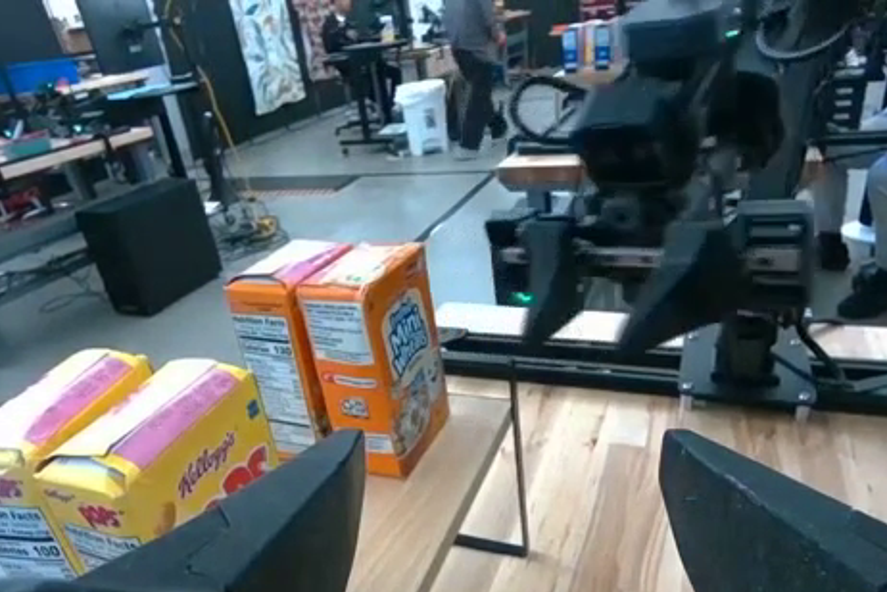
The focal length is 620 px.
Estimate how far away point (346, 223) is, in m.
4.16
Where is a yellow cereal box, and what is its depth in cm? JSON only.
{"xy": [177, 448], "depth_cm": 21.6}
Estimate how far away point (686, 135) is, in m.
0.31
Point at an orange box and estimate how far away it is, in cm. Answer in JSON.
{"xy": [365, 300], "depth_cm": 31.1}
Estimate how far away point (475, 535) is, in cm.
52.1
